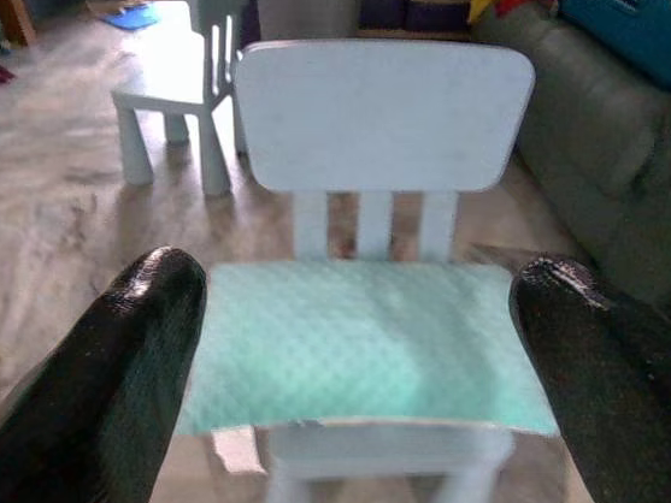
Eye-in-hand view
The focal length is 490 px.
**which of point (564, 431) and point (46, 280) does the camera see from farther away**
Point (46, 280).

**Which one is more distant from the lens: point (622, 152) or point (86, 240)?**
point (86, 240)

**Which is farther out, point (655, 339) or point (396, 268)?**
Point (396, 268), I'd say.

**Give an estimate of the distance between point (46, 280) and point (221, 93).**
Estimated: 0.627 meters.

